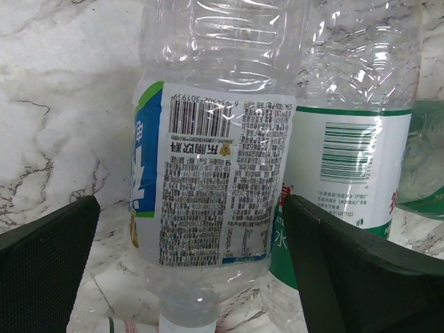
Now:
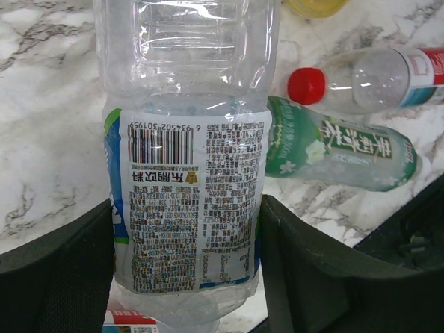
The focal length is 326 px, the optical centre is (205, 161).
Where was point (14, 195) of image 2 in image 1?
[83, 171]
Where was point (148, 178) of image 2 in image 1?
moved
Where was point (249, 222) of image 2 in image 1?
moved
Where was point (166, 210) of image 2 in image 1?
moved
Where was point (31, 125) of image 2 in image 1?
[120, 82]
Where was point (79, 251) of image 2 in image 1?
on the gripper
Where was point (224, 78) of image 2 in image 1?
moved
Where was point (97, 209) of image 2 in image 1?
on the gripper
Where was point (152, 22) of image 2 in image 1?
moved
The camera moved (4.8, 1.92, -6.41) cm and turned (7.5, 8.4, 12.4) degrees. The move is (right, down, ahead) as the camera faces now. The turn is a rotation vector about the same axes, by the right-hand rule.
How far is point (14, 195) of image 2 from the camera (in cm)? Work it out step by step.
Match in image 1: (83, 171)
Lens distortion: small
Without the rotation = (83, 171) rotated by (-7.5, -8.4, -12.4) degrees = (33, 250)
Shift in y = 250 - 195 = 55 px
Pixels from centre = 250 - 161 = 89 px
Depth = (focal length × move down - pixels from centre × move ahead) / shift = (326 × 1.92 - 89 × (-6.41)) / 55 = (625.92 - (-570.49)) / 55 = 1196.41 / 55 = 21.8 cm
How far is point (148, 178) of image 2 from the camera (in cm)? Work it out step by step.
Match in image 1: it moved, so can't triangulate
Depth ≈ 10.9 cm
